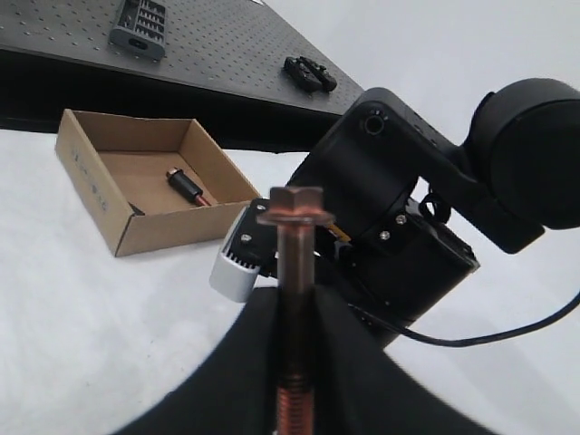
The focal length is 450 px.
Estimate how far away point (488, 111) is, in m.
0.228
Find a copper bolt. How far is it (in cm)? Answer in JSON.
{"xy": [296, 212], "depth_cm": 10.7}
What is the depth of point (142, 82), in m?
0.553
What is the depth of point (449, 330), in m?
0.523
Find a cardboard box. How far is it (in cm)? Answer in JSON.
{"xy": [115, 158], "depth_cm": 48.2}
